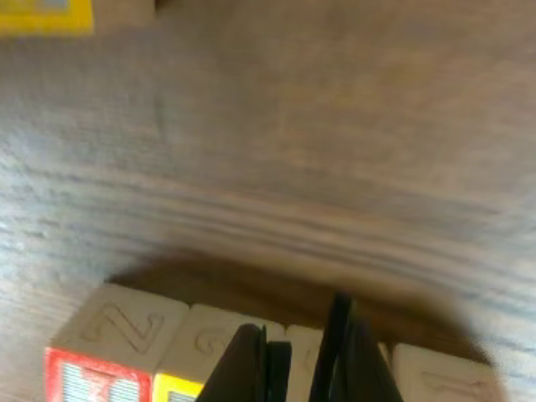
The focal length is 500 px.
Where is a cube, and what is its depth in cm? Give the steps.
Pixel: (102, 357)
Endpoints: (52, 343), (155, 375)
Size in pixels = sqrt((155 - 52)^2 + (375 - 343)^2) = 108 px
Actual size ≈ 2.9 cm
Distance = focal length * actual size / size in pixels = 500 * 2.9 / 108 = 13.4 cm
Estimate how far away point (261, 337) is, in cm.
8.3
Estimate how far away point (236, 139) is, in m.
0.127
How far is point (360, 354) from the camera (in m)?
0.075
